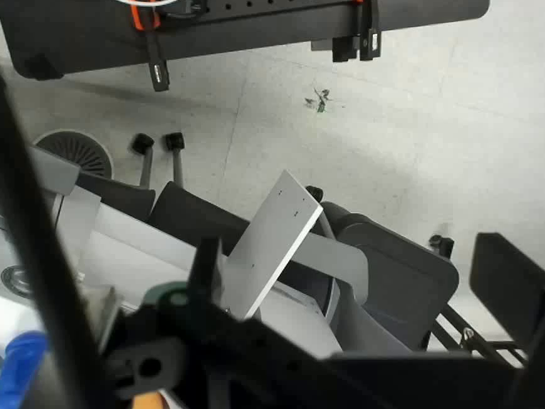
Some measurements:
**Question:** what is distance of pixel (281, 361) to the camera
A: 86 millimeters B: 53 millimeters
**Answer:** A

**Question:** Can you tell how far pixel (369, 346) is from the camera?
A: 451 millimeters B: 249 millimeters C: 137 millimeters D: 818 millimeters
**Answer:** D

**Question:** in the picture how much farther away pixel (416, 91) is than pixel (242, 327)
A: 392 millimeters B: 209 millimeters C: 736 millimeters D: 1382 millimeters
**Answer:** D

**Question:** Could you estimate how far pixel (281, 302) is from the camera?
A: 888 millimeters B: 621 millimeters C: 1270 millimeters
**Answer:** A

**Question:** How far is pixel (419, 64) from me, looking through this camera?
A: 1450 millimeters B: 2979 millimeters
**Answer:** A

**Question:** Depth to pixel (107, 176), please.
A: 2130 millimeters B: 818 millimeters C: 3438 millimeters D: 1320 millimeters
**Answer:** D

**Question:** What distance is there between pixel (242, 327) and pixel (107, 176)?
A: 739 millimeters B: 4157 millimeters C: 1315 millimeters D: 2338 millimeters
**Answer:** C

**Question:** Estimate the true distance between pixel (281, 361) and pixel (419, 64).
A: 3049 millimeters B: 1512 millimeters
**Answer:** B

